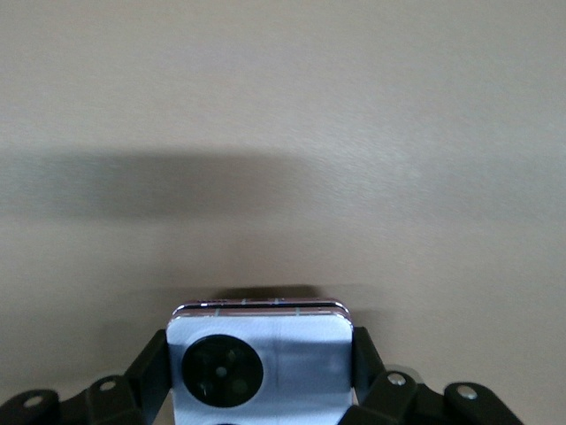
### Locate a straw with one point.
There isn't a straw in this view.

### Point to the small squarish pale lavender phone.
(260, 354)

### How far is the point at (225, 235) located from the point at (340, 231)? (Unit: meters) Reply in plain English.
Between the point at (225, 235) and the point at (340, 231), the distance is 0.053 m.

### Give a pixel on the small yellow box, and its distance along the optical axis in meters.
I can't tell, because I don't see any small yellow box.

